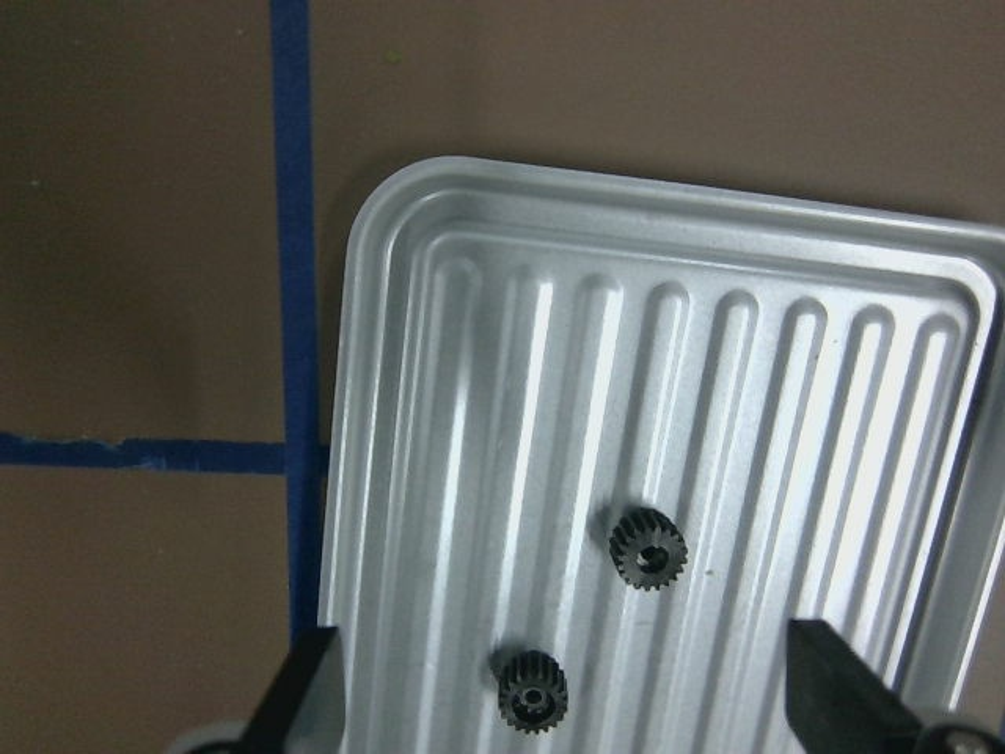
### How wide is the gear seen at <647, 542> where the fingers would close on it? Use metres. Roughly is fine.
0.02 metres

